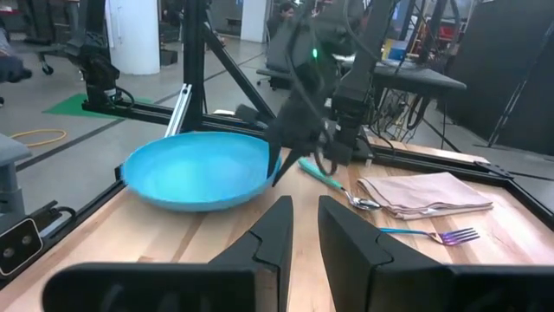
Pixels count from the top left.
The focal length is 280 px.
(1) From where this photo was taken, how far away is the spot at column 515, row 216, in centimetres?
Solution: approximately 52.3 centimetres
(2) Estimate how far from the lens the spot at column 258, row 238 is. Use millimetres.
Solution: approximately 71 millimetres
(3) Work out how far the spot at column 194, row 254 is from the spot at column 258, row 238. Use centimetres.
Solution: approximately 30.3 centimetres
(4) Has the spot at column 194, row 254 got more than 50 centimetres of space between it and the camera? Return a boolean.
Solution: false
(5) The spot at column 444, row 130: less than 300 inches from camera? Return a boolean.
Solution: true
